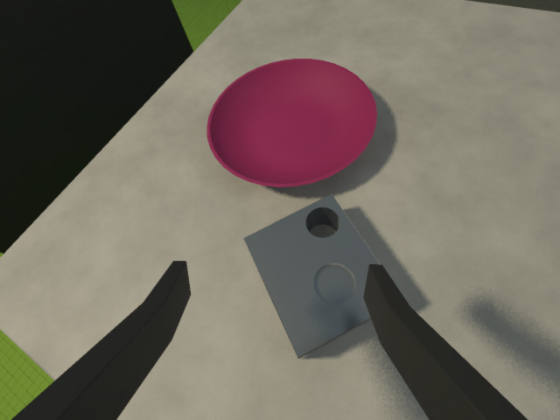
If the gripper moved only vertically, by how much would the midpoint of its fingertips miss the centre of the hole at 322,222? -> 6 cm.
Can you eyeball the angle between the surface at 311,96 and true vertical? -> 68 deg.
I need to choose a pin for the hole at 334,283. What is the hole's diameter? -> 3 cm.
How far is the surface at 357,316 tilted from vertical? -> 90 deg.
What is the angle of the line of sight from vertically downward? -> 28 deg.
